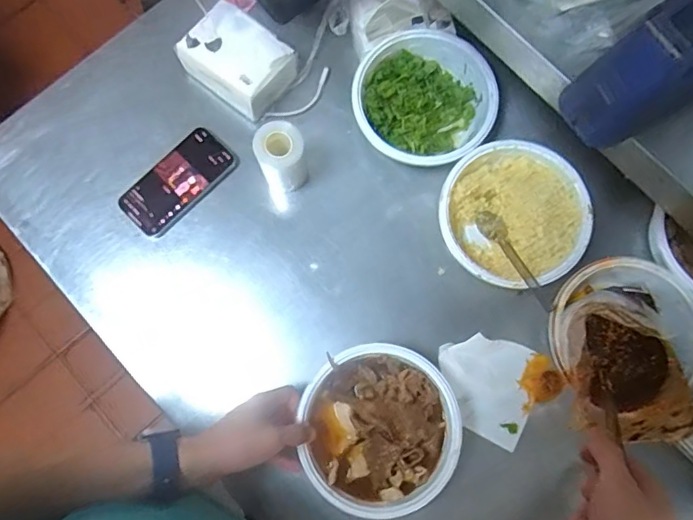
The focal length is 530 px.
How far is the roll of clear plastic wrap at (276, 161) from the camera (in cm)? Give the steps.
Edge pixels: (279, 120), (279, 192)
Real size parallel to the image plane ≈ 8.5 cm
Size in pixels = 192 - 120 = 72 px
Depth = focal length * real size / size in pixels = 530 * 8.5 / 72 = 62.6 cm
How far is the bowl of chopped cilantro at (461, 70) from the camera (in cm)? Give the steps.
Edge pixels: (350, 97), (500, 97)
Real size parallel to the image plane ≈ 18.3 cm
Size in pixels = 500 - 350 = 150 px
Depth = focal length * real size / size in pixels = 530 * 18.3 / 150 = 64.7 cm
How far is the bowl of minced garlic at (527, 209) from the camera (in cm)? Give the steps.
Edge pixels: (438, 214), (594, 214)
Real size parallel to the image plane ≈ 18.3 cm
Size in pixels = 594 - 438 = 156 px
Depth = focal length * real size / size in pixels = 530 * 18.3 / 156 = 62.2 cm
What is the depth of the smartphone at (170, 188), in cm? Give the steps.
Edge pixels: (132, 222), (222, 141)
Real size parallel to the image plane ≈ 14.9 cm
Size in pixels = sqrt((222 - 132)^2 + (222 - 141)^2) = 121 px
Depth = focal length * real size / size in pixels = 530 * 14.9 / 121 = 65.3 cm
